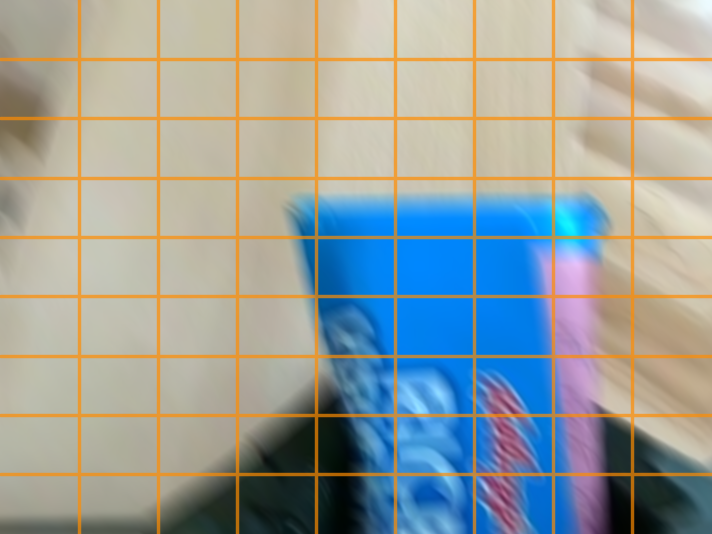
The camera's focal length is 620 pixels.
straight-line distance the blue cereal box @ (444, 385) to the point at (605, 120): 354 mm
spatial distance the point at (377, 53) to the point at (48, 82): 289 mm
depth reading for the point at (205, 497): 62 mm
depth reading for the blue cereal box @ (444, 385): 69 mm
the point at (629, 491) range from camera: 62 mm
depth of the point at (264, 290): 214 mm
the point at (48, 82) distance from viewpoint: 424 mm
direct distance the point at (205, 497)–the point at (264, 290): 153 mm
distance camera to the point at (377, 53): 235 mm
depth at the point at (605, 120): 375 mm
